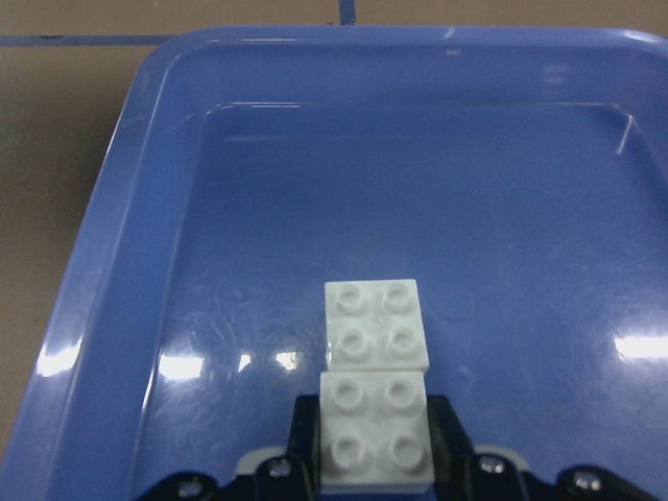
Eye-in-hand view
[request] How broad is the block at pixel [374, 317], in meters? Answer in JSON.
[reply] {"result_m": 0.031}
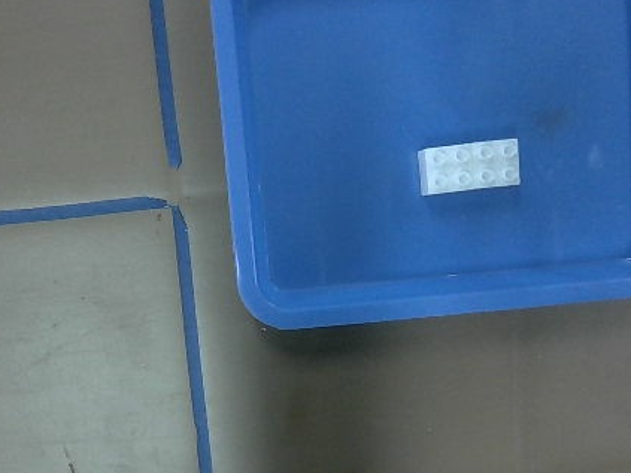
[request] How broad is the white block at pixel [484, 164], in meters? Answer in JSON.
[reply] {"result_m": 0.032}
